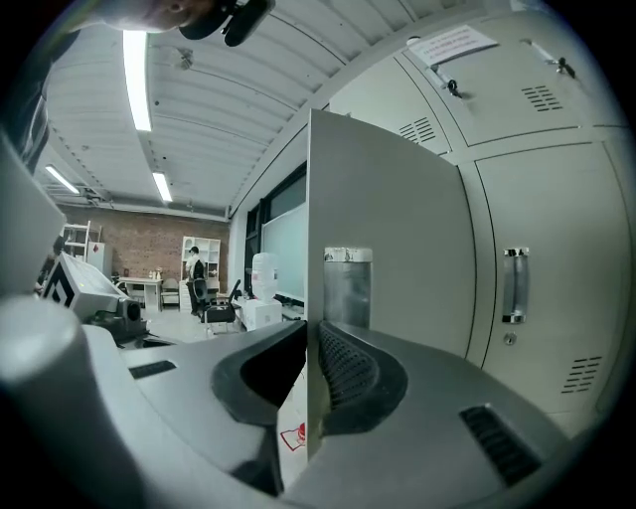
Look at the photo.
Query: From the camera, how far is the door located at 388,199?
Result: Around 0.13m.
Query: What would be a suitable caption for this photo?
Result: A gripper grasps the edge of an open locker door in a workshop-like room.
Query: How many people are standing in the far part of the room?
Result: There is one person standing there.
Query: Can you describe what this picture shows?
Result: A fisheye view shows a gray gripper at the edge of an open metal cabinet door, with pale lockers on the right and a room with a brick wall, white shelves and ceiling lights on the left.
